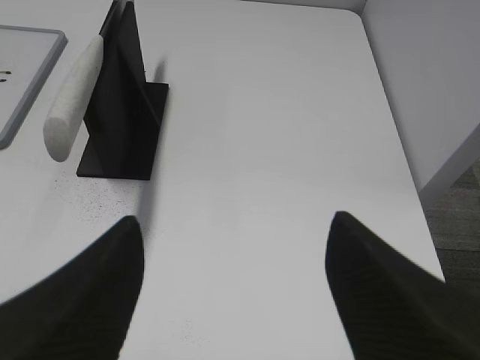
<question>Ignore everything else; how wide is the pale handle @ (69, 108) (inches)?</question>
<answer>The real-world width of the pale handle @ (69, 108) is close to 0.9 in.</answer>
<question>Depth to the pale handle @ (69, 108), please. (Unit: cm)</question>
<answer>In camera coordinates, the pale handle @ (69, 108) has a depth of 25.8 cm.</answer>
